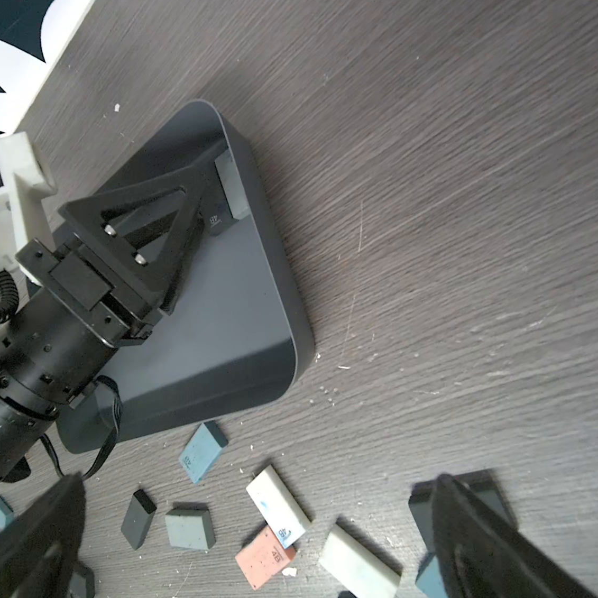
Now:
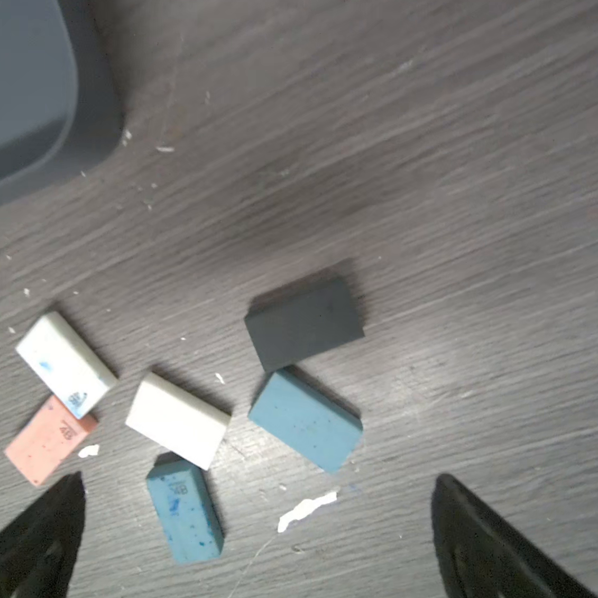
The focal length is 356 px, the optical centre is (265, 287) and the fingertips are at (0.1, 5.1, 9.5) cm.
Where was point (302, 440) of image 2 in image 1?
out of view
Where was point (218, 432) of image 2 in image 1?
[390, 589]
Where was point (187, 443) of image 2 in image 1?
[364, 592]
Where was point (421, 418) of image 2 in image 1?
out of view
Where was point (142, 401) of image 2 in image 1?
[330, 548]
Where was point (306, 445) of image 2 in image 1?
out of view
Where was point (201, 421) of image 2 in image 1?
[376, 577]
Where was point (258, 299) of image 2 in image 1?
[420, 485]
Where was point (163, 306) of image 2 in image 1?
[344, 475]
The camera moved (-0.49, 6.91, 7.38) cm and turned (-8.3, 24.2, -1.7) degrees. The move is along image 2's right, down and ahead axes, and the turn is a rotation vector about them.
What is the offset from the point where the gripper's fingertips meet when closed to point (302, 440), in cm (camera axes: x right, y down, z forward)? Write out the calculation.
Match in image 1: out of view, so can't triangulate
Depth ~ 15.5 cm
Right of the camera ~ 1.6 cm
Down from the camera ~ 6.2 cm
Offset = (right, down, depth) - fingertips = (1.6, 6.2, 15.5) - (0.1, 5.1, 9.5) = (1.5, 1.1, 6.0) cm
Between the fingers? no
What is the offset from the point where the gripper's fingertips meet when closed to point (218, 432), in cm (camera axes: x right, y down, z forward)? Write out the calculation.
Match in image 1: (390, 589)
Lens distortion: small, but non-square pixels can throw off triangulation
Depth ~ 16.1 cm
Right of the camera ~ -2.1 cm
Down from the camera ~ 6.1 cm
Offset = (right, down, depth) - fingertips = (-2.1, 6.1, 16.1) - (0.1, 5.1, 9.5) = (-2.2, 1.0, 6.6) cm
Between the fingers? no
